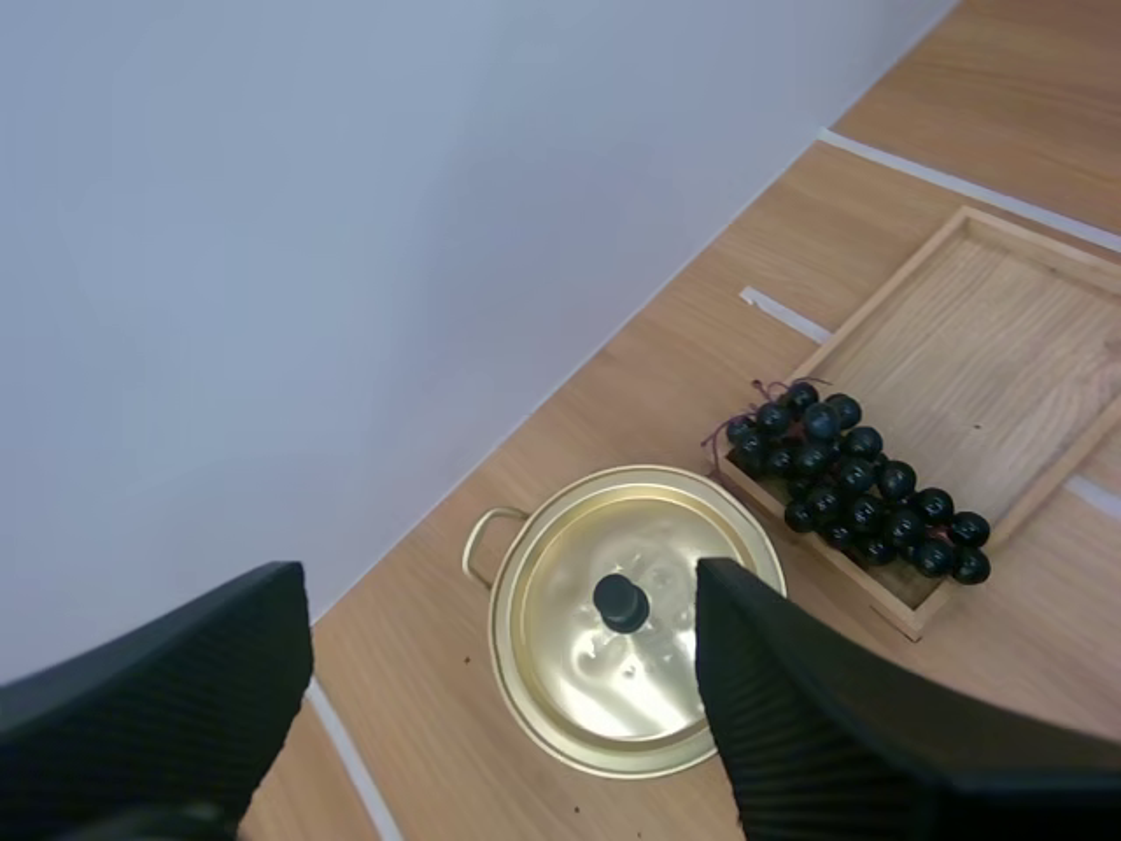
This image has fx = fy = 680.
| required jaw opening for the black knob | 0.023 m |
